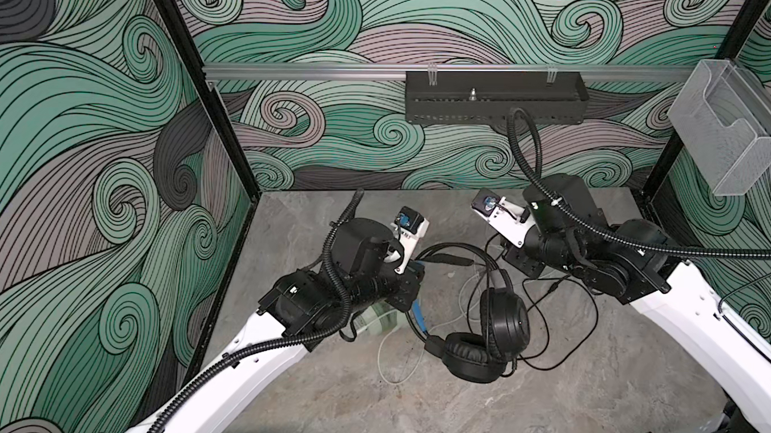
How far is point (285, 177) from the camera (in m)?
1.253
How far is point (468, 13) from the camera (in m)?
0.896
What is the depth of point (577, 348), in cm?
92.7
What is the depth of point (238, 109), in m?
1.081
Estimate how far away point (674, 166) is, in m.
1.181
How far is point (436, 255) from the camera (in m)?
0.700
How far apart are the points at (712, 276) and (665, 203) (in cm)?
28.2
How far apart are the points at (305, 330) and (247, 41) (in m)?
0.778
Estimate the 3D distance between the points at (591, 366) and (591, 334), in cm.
7.9
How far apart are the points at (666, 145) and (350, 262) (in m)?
1.037
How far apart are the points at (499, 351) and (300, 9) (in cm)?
80.4
